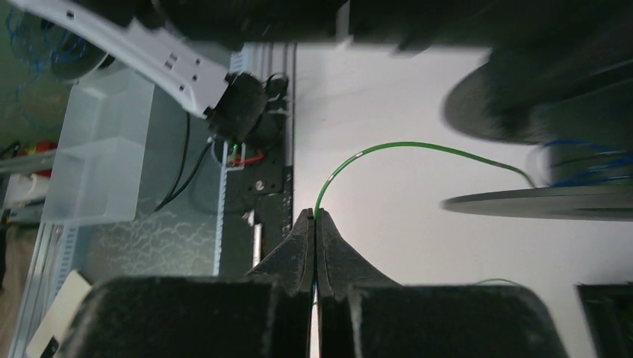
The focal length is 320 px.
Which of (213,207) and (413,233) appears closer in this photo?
(413,233)

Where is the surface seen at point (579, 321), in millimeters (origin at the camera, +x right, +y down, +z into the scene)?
(272, 149, 332)

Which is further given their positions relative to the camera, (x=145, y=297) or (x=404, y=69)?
(x=404, y=69)

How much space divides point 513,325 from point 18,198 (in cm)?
98.8

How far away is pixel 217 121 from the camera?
39.0cm

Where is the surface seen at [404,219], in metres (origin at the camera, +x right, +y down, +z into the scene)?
(0.111, 0.053, 0.421)

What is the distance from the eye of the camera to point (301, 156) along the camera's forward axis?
49.8 cm

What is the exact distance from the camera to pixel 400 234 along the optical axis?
418 millimetres

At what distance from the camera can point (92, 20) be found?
0.284 meters

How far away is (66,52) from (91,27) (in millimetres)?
429

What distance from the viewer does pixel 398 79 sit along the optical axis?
47.7 cm

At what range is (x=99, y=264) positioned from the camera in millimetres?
582

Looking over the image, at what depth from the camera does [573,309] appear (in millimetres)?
336

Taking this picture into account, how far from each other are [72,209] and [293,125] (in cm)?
47.6

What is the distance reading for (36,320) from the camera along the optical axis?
23.64 inches

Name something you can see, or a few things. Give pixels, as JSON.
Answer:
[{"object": "thin bright green cable", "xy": [403, 145]}]

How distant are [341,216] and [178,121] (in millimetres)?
376

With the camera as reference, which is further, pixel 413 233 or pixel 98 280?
pixel 98 280
